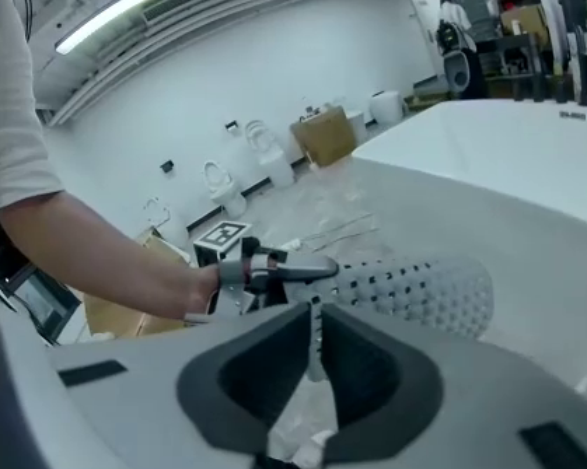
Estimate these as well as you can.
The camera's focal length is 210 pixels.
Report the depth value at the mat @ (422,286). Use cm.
24.5 centimeters

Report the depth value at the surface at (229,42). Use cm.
224.2 centimeters

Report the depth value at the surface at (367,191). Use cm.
93.5 centimeters

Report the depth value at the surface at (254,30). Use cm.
222.8 centimeters

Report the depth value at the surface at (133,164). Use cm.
263.2 centimeters

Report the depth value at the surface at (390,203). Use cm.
80.3 centimeters

